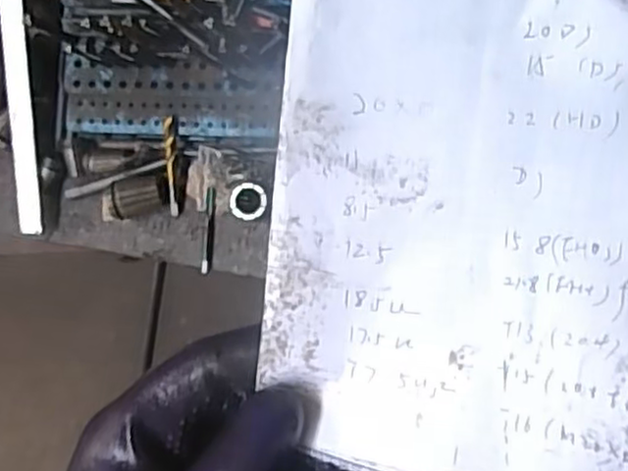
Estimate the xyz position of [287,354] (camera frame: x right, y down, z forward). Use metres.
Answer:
(-0.009, 0.043, 0.262)

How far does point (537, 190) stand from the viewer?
23.2 cm

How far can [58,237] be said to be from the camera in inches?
22.55

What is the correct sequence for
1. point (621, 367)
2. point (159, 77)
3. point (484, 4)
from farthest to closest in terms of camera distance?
1. point (159, 77)
2. point (621, 367)
3. point (484, 4)

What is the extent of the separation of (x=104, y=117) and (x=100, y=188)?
0.187 ft

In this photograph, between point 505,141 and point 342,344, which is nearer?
point 505,141

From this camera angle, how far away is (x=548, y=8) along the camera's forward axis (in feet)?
0.683

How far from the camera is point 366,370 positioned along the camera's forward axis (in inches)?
10.40

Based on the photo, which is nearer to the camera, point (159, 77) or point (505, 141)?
point (505, 141)

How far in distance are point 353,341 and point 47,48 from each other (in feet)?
1.350

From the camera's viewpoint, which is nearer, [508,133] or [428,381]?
[508,133]

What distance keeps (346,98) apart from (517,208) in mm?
72

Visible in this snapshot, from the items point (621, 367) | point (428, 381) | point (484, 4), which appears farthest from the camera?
point (428, 381)

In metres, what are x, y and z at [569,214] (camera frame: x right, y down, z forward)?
(0.089, -0.007, 0.232)

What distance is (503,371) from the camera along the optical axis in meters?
0.247

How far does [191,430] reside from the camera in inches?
10.54

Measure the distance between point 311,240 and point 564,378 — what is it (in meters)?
0.100

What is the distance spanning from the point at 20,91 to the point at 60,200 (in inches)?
3.60

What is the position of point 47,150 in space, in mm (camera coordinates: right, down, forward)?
(-212, -70, 558)

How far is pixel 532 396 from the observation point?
0.244m

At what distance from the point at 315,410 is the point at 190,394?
0.047 metres

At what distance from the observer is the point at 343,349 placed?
262 mm

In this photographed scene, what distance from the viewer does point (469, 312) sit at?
248 mm
